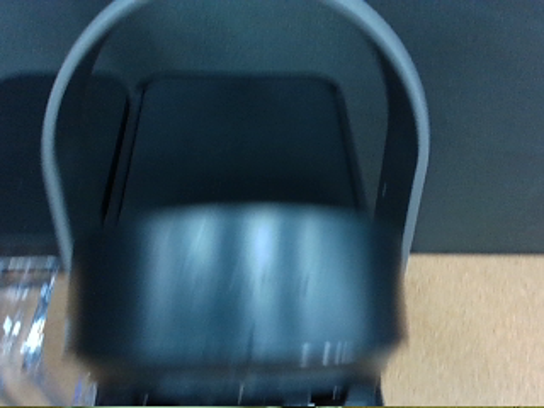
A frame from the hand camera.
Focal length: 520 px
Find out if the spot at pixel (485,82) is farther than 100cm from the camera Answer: No.
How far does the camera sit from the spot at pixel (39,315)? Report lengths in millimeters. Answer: ~233mm.
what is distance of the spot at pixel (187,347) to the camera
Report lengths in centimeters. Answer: ~12.2cm.
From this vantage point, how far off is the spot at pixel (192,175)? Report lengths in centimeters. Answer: ~25.2cm.
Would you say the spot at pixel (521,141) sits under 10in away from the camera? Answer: No.
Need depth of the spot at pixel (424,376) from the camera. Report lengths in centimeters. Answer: ~51.1cm.
